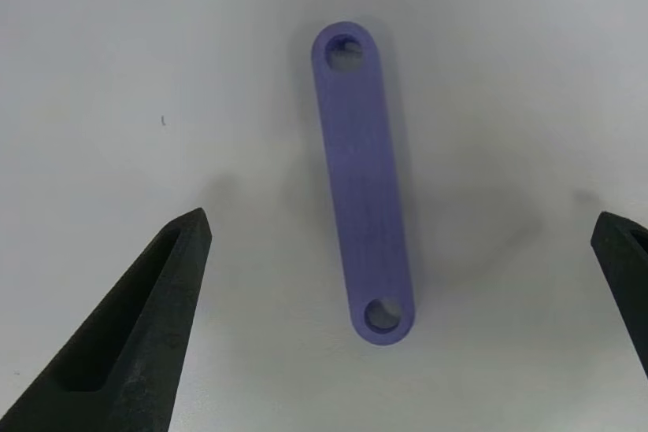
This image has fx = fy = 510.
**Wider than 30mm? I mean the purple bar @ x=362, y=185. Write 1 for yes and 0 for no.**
0

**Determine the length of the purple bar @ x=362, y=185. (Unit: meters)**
Looks like 0.09m.

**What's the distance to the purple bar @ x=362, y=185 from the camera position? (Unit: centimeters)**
Depth: 14cm.

